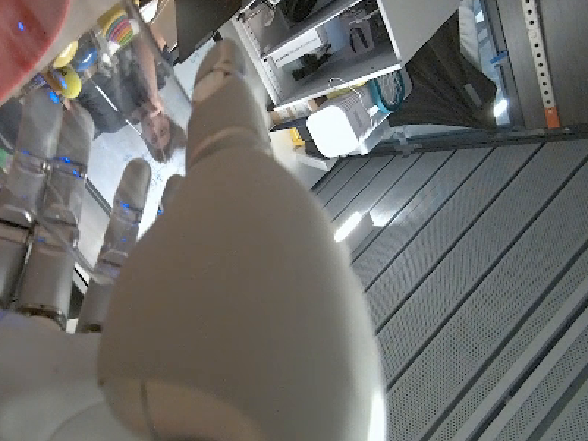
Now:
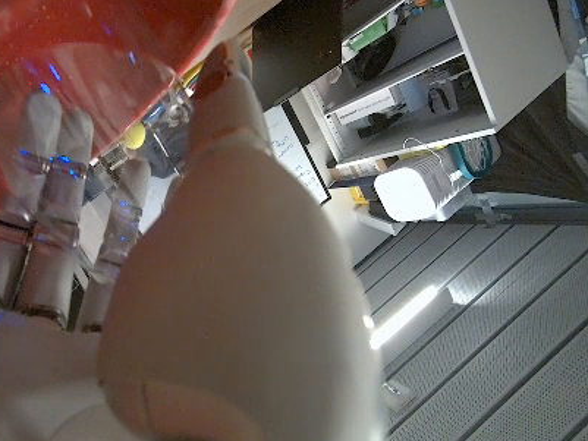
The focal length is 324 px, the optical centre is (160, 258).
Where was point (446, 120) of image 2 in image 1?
[366, 59]
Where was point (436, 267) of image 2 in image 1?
[362, 196]
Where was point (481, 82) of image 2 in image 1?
[388, 20]
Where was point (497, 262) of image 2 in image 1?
[409, 187]
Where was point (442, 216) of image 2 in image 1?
[364, 149]
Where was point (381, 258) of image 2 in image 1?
[320, 193]
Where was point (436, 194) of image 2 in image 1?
[357, 129]
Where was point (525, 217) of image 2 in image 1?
[432, 145]
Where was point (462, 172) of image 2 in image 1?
[379, 107]
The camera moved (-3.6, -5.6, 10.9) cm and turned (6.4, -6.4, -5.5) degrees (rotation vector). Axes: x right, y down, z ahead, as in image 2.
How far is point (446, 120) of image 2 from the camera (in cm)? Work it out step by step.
Match in image 1: (366, 59)
Lens distortion: small, but non-square pixels can throw off triangulation
Depth by eye ~ 165.3 cm
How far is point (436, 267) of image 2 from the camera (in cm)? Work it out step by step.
Match in image 1: (362, 196)
Lens distortion: small
Without the rotation = (362, 196) rotated by (-6.4, 6.4, 5.5) degrees = (417, 252)
Disparity in x = 417 - 436 = -19 px
Pixels from centre = 417 - 160 = 257 px
Depth = (focal length * move right - pixels from centre * move ahead) / disparity = (324 * (-3.6) - 257 * 10.9) / (-19) = (-1166.4 - 2801.3) / (-19) = -3967.7 / (-19) = 208.8 cm
